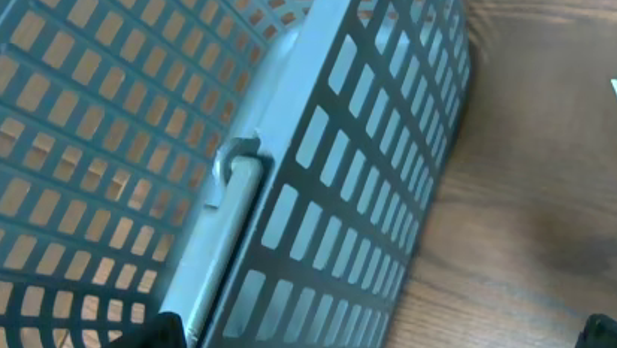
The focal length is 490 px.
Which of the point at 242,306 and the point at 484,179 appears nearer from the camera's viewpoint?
the point at 242,306

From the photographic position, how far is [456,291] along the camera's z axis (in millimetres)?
386

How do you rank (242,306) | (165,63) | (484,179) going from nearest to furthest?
(242,306)
(484,179)
(165,63)

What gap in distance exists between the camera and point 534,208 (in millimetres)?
377

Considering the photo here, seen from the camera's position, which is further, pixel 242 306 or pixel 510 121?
pixel 510 121

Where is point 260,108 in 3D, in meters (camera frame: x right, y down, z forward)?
(-0.048, -0.068, 0.516)

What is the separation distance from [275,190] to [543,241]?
0.289m

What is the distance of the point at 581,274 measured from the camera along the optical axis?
34.3 cm

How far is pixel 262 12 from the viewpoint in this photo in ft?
1.658

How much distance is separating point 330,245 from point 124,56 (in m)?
0.269

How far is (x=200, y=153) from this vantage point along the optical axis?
492mm

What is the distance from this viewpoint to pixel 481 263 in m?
0.383

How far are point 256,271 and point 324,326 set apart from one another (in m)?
0.097

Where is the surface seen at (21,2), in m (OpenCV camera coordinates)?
(-0.187, -0.113, 0.345)

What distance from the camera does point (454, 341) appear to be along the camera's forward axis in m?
0.373

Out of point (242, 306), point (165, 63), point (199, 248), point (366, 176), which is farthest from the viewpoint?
point (165, 63)

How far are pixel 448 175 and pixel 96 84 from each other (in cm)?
29.6

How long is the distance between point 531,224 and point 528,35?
0.611 feet

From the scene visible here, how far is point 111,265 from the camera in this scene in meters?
0.444

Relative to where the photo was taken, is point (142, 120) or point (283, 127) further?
point (142, 120)

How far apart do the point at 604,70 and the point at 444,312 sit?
24.9cm

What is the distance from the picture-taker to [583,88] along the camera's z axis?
390 mm

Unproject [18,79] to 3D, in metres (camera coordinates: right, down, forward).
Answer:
(-0.192, -0.063, 0.353)
